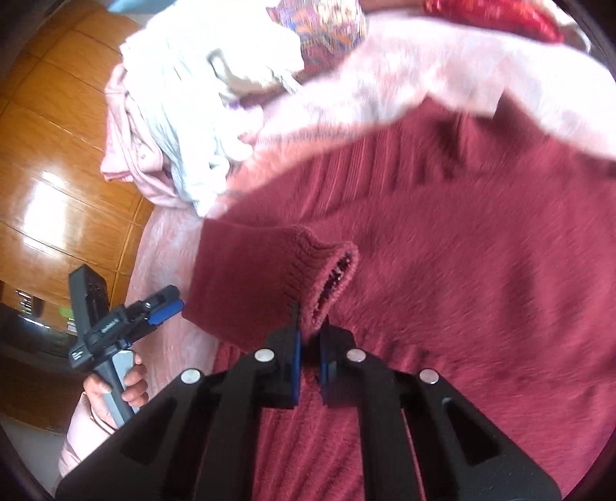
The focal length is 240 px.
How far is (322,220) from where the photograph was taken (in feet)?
0.730

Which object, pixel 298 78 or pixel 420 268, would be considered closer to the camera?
pixel 420 268

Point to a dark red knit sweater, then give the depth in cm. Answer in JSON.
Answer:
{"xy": [443, 251], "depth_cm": 15.3}

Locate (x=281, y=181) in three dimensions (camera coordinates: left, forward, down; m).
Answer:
(0.034, 0.280, -0.088)

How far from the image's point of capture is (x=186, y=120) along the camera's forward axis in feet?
0.894

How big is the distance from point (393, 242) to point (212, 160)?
0.317 m

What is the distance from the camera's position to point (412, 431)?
5.6 centimetres

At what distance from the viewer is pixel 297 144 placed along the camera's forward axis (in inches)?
12.13

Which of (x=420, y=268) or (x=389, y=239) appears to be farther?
(x=389, y=239)

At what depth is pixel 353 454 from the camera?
137 millimetres

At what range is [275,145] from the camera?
34.3 centimetres

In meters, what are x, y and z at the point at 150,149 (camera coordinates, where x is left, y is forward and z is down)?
(0.332, 0.380, -0.218)

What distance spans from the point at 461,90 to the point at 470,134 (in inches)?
4.15

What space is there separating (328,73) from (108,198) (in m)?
1.752

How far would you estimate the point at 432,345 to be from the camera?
0.138 m

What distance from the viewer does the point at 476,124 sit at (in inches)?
6.10

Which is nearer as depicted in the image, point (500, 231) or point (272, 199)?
point (500, 231)

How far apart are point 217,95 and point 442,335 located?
1.331ft
